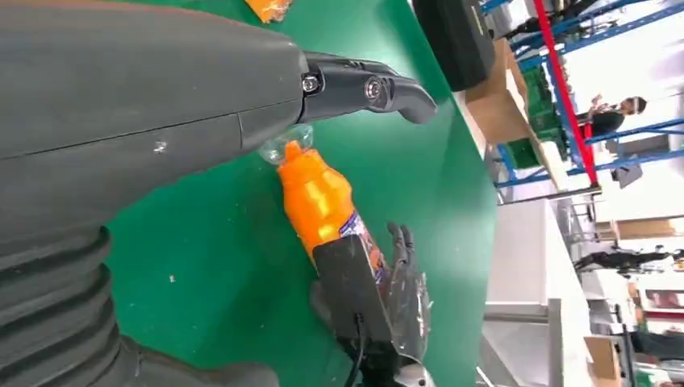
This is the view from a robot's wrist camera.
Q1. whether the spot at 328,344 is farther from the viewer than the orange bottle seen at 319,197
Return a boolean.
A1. True

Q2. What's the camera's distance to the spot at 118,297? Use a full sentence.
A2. Along the camera's viewing axis, the spot at 118,297 is 25 cm out.

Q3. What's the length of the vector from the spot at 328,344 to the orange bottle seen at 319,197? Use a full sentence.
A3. In the real scene, the spot at 328,344 and the orange bottle seen at 319,197 are separated by 18 cm, point to point.

